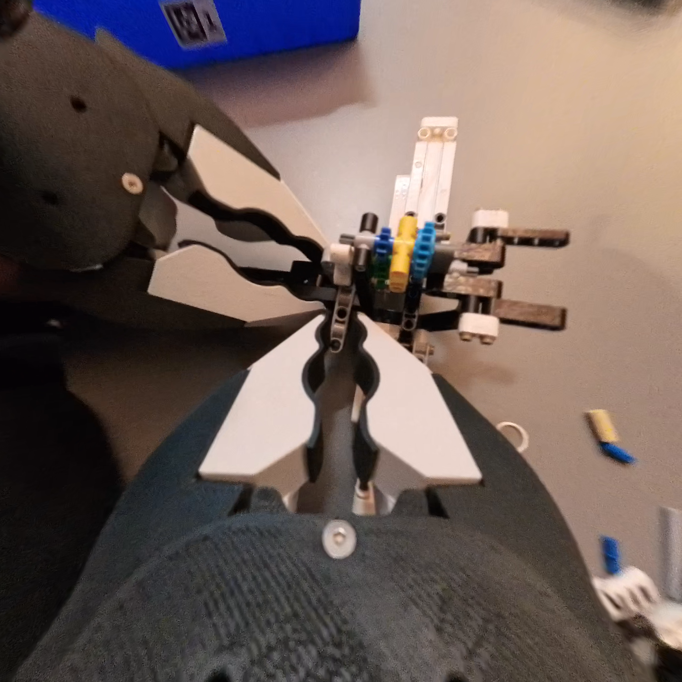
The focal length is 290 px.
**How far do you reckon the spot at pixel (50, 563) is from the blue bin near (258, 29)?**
36.7 cm

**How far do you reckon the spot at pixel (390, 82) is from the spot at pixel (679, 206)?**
23.0 cm

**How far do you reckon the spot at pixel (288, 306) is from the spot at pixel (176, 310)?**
5.1 cm

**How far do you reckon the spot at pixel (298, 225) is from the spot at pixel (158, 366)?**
12.3 cm

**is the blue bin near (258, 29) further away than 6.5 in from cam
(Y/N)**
Y

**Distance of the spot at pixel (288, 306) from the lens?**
14.8 cm

